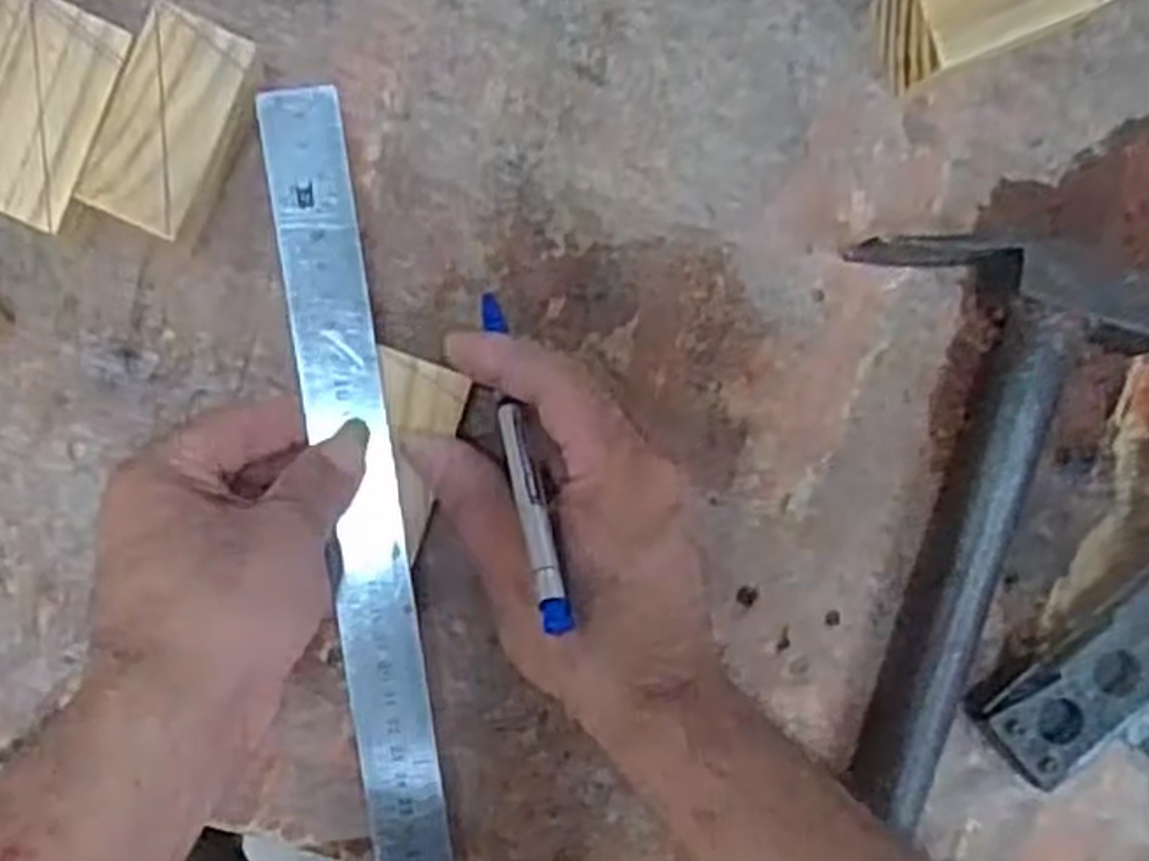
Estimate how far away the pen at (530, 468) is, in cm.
39.1
